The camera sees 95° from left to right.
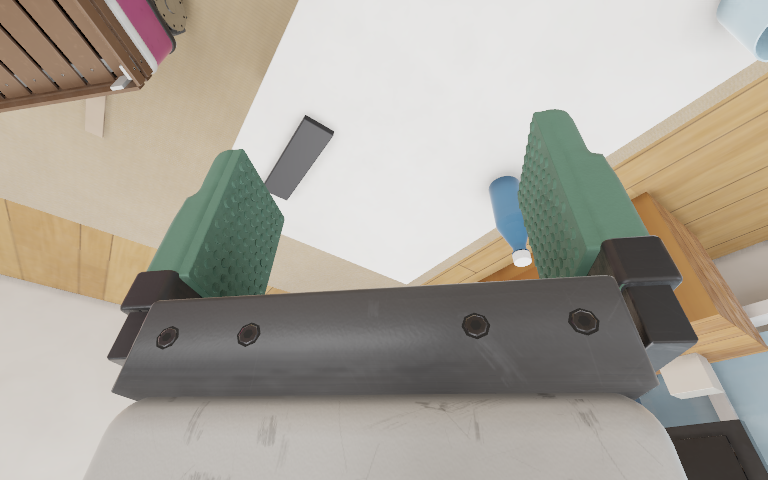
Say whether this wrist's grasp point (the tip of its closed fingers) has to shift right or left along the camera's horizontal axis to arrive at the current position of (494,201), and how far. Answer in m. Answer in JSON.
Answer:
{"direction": "right", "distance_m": 0.203}

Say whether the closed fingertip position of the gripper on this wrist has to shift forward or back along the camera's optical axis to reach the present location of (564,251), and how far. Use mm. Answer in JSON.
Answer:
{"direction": "back", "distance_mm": 41}

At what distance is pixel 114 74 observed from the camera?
2.463 ft

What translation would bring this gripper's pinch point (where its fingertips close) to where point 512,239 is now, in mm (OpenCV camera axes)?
(217, 23, 470)

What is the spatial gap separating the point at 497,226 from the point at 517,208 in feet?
0.151

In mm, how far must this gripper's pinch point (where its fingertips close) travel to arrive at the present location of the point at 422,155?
528

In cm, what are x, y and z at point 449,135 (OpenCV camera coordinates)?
(11.2, -17.9, 60.1)

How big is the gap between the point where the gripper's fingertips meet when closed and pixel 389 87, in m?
0.457

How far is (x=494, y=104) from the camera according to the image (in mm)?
553

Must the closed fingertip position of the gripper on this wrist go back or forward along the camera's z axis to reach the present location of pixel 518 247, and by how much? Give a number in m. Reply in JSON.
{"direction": "forward", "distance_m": 0.458}

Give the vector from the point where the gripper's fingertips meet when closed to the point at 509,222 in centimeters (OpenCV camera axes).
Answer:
(21.5, -0.6, 47.7)

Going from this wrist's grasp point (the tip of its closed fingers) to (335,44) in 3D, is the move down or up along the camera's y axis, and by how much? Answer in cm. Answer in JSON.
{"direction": "up", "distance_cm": 24.7}

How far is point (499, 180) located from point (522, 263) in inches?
6.76

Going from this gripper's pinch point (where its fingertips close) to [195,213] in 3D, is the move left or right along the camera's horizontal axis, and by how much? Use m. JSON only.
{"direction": "left", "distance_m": 0.057}

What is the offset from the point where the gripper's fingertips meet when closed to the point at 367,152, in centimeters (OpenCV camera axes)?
(-3.1, -13.4, 50.6)

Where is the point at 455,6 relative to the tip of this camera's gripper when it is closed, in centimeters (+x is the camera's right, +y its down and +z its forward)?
(8.9, -27.3, 31.8)

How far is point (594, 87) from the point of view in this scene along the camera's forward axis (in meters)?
0.526

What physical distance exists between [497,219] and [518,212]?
38 millimetres

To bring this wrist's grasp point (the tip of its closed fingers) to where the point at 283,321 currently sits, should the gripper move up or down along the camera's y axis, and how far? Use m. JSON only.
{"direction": "down", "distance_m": 0.040}

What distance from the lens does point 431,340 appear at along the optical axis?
62mm
